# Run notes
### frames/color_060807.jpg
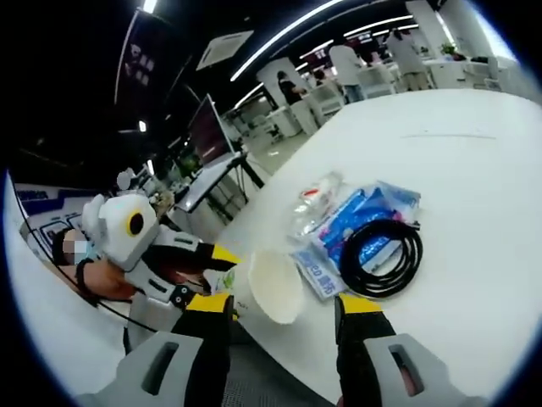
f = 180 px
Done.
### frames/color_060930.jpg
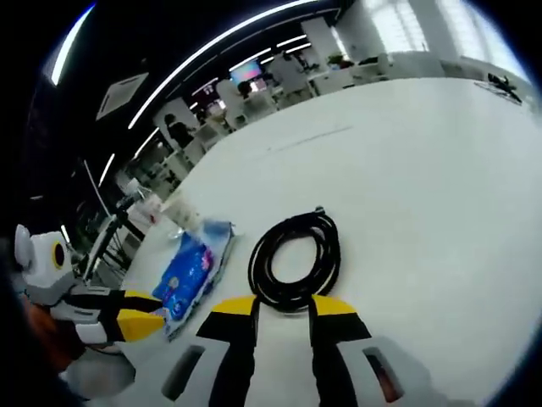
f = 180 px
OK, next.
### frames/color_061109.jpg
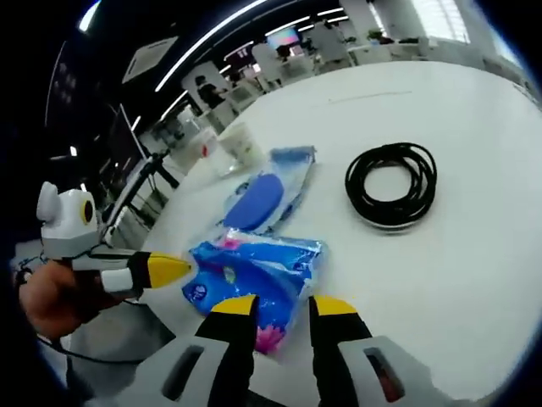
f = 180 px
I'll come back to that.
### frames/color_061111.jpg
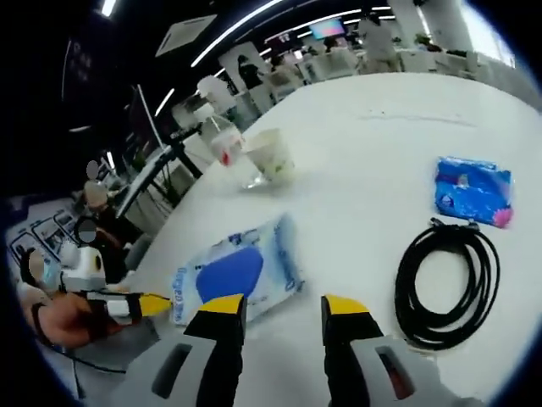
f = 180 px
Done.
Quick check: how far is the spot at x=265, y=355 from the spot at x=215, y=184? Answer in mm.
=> 400 mm
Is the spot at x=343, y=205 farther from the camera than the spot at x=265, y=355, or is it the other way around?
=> the spot at x=343, y=205
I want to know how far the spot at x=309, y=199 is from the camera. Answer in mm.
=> 251 mm
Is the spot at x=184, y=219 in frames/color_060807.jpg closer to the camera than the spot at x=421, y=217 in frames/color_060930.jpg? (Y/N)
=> N
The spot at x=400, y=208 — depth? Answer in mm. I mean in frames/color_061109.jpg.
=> 148 mm
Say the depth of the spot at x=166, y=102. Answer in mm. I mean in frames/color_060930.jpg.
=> 3555 mm
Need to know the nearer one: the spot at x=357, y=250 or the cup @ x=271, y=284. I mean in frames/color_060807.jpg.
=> the cup @ x=271, y=284
